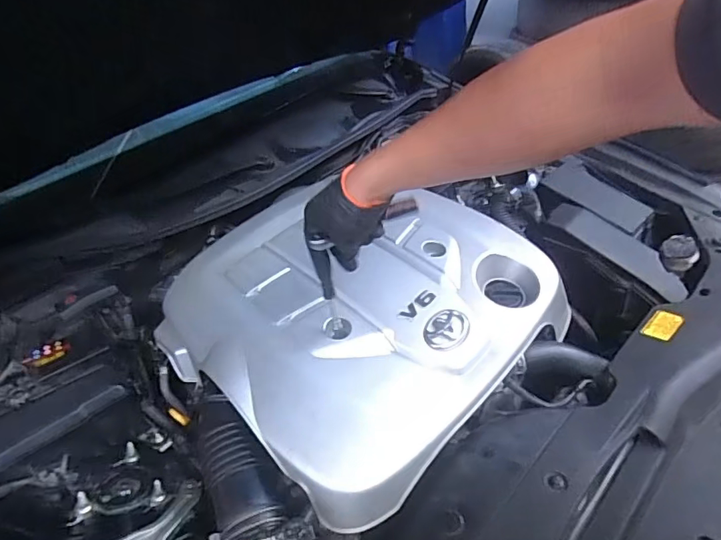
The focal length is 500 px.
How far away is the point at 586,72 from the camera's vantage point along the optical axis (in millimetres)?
366

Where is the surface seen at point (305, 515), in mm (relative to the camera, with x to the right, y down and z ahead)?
(-74, 334, 693)

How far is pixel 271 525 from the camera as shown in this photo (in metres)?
0.61

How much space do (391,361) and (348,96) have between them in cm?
86.3

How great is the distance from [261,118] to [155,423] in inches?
27.96

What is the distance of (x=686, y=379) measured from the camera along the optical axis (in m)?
0.76

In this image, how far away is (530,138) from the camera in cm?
40.9

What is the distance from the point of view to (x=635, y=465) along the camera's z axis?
0.68 meters

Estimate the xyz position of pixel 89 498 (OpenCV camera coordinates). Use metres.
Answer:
(-0.373, 0.313, 0.699)

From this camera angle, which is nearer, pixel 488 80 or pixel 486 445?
pixel 488 80

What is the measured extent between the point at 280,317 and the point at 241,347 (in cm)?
7.4

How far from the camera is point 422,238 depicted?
899 mm

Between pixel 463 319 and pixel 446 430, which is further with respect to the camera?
pixel 463 319

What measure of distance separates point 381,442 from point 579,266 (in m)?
0.56

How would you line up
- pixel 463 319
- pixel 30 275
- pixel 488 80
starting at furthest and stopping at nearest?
pixel 30 275, pixel 463 319, pixel 488 80

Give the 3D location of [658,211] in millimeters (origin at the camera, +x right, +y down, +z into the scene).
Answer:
(636, -126, 1057)

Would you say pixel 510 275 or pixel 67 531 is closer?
pixel 67 531

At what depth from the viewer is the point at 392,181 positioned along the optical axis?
52.3 centimetres

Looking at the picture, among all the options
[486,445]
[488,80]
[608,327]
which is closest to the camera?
[488,80]

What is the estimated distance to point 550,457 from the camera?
2.219 ft

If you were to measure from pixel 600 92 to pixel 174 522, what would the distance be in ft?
2.31

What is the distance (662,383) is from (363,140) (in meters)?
0.80

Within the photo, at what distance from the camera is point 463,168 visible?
465 millimetres
